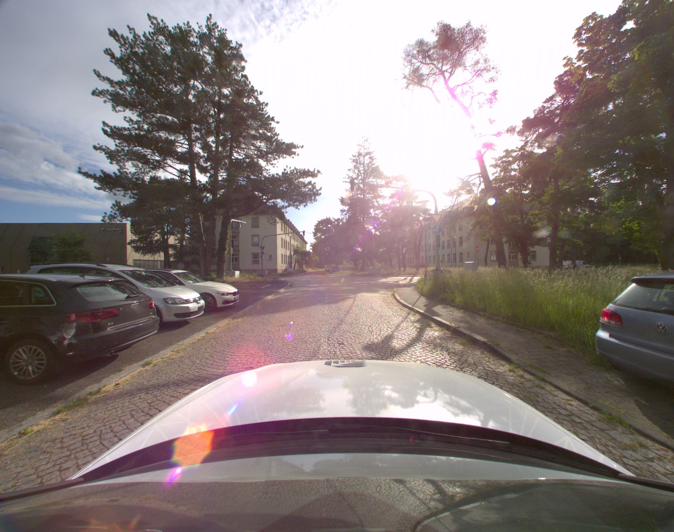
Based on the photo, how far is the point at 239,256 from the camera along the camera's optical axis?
161 ft

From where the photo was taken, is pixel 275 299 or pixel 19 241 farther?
pixel 19 241

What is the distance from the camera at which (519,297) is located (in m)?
6.55

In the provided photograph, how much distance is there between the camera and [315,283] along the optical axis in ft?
76.0

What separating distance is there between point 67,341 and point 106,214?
23152mm

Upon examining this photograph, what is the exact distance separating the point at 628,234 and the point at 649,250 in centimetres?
242

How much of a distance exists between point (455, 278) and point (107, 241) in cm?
6208

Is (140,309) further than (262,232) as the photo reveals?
No

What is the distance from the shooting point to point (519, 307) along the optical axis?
6.20 m

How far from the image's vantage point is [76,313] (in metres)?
3.59

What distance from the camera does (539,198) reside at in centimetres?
2377

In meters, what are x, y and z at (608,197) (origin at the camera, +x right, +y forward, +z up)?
(16.87, 15.95, 4.19)

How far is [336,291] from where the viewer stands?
1547 cm

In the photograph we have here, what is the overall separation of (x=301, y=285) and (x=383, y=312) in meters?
13.7

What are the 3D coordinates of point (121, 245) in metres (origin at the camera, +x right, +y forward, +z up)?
(-41.96, 48.07, 3.53)

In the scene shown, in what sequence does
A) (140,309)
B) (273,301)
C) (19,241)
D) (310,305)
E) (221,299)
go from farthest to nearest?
(19,241) > (273,301) > (310,305) > (221,299) > (140,309)

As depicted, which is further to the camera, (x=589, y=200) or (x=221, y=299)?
(x=589, y=200)

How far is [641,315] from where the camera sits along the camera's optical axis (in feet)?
9.44

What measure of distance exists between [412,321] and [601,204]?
17885 millimetres

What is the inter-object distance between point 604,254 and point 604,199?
69740mm

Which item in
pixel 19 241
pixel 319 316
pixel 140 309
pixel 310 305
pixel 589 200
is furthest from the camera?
pixel 19 241

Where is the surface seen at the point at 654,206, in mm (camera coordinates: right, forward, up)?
(19449, 15681, 3582)

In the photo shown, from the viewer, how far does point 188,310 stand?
21.7 ft
